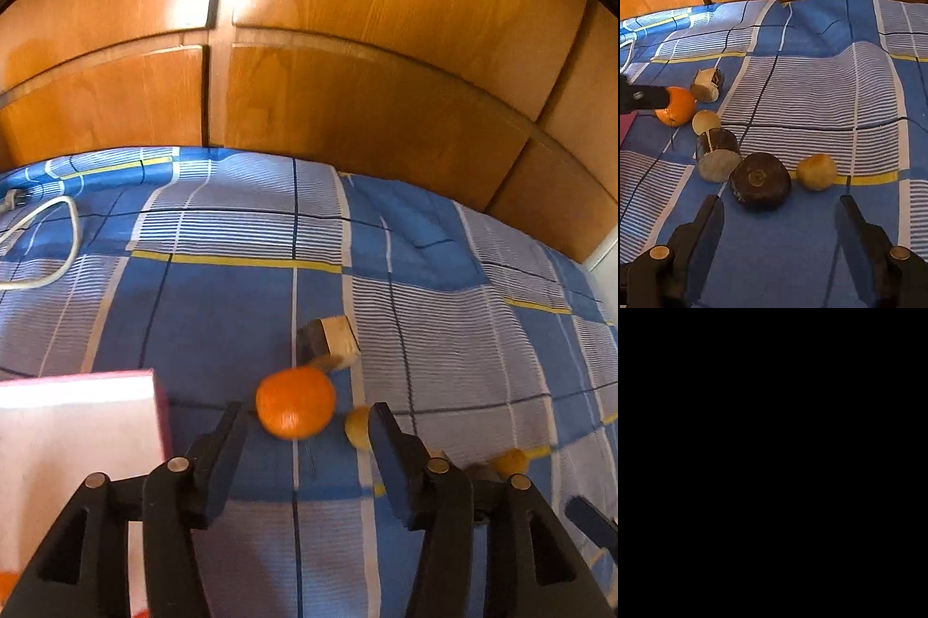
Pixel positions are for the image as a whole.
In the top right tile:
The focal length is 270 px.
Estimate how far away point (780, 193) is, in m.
0.170
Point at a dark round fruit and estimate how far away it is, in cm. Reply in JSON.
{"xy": [759, 180], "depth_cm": 17.5}
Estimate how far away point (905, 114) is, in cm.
18.8
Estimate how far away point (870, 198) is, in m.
0.168
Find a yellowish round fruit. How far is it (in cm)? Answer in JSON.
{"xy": [816, 171], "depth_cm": 17.2}
